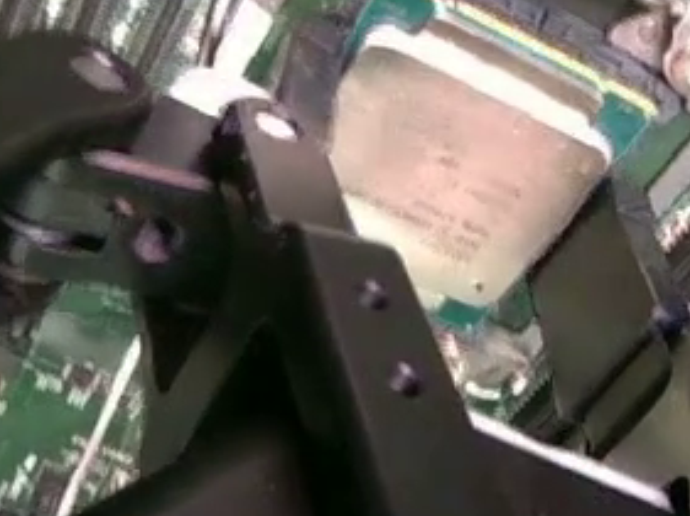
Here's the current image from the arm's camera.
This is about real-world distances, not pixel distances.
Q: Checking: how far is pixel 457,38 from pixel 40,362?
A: 4.1 inches
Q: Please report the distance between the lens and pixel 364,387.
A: 3.1 inches
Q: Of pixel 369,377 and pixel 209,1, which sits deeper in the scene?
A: pixel 209,1
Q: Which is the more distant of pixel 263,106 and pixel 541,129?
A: pixel 541,129
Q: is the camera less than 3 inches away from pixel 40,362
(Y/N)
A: N
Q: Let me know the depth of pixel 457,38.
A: 5.4 inches
